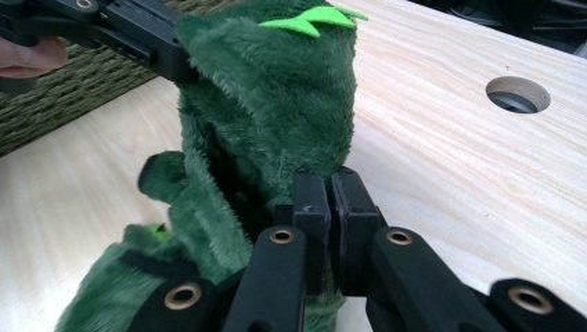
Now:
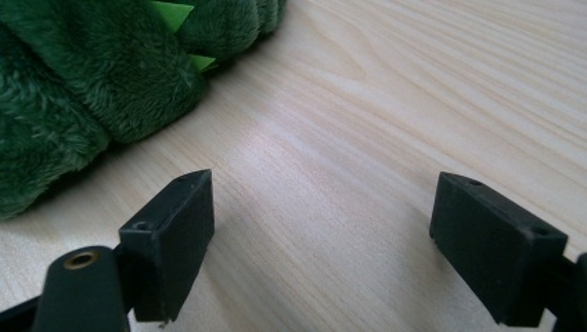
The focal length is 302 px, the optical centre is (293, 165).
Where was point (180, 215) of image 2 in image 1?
on the gripper
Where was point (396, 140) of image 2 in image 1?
out of view
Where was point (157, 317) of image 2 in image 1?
on the gripper
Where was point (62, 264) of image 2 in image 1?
on the gripper
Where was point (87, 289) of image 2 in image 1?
on the gripper
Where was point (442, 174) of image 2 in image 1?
on the gripper
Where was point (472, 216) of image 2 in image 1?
on the gripper
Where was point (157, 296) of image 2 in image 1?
on the gripper
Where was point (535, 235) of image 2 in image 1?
on the gripper
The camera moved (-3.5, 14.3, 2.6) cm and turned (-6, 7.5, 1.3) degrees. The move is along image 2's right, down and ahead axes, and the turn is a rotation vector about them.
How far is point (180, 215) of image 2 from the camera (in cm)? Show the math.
Same point in image 1: it moves with the camera, so can't triangulate
Estimated depth ≈ 6.8 cm
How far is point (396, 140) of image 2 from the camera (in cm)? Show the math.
Same point in image 1: out of view, so can't triangulate
Estimated depth ≈ 12.3 cm
